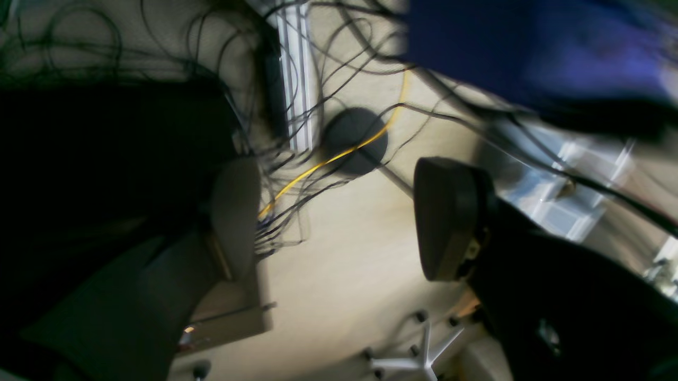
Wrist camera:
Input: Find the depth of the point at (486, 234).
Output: 7.1 cm
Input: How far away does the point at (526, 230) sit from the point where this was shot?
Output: 6.6 cm
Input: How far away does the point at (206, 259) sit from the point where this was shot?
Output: 7.8 cm
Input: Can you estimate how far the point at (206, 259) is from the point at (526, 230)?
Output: 8.1 cm
